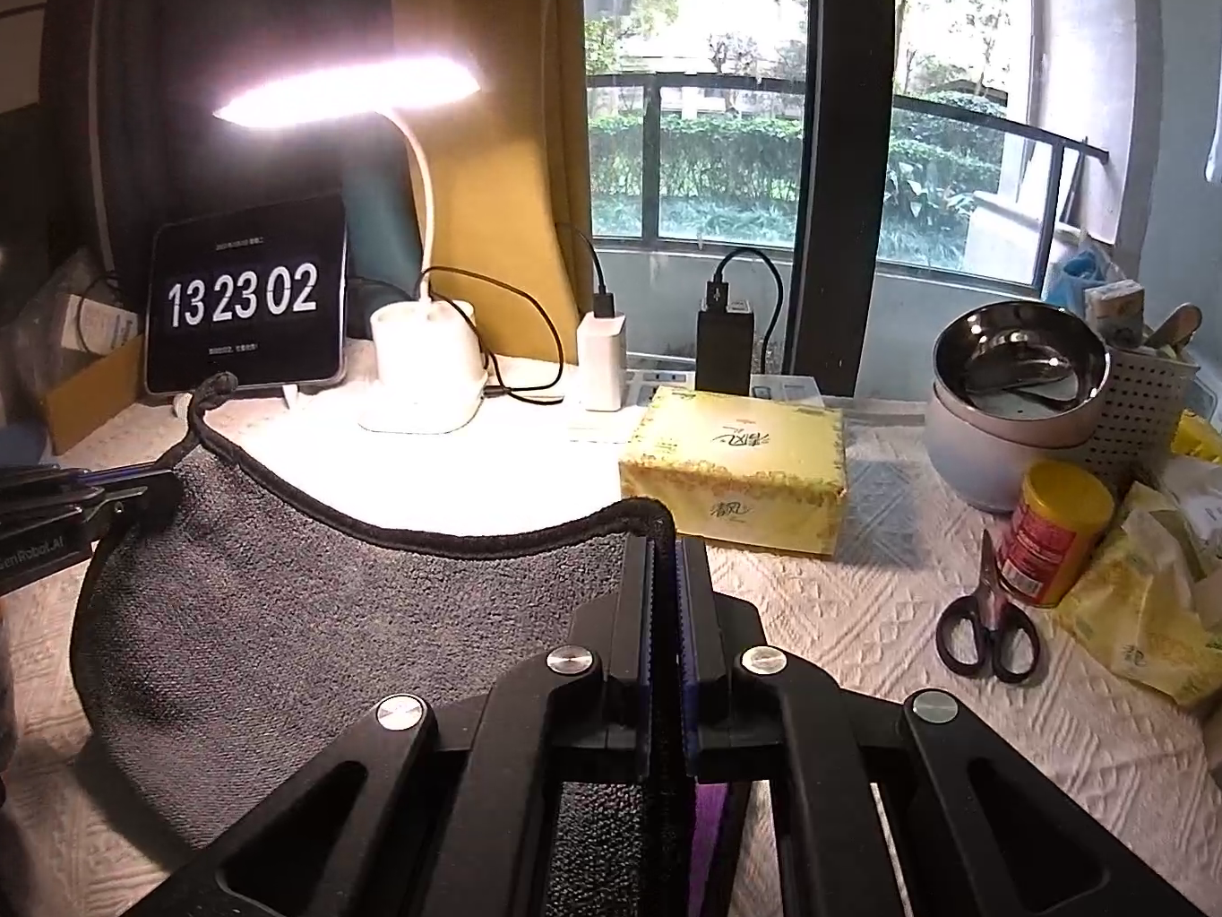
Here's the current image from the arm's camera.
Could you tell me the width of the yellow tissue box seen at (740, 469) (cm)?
Something like 11.7cm.
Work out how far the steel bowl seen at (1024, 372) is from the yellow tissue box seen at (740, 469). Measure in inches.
Roughly 7.9in.
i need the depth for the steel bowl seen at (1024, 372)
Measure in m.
Depth: 0.300m.
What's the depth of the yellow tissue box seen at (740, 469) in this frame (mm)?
Its depth is about 278mm.
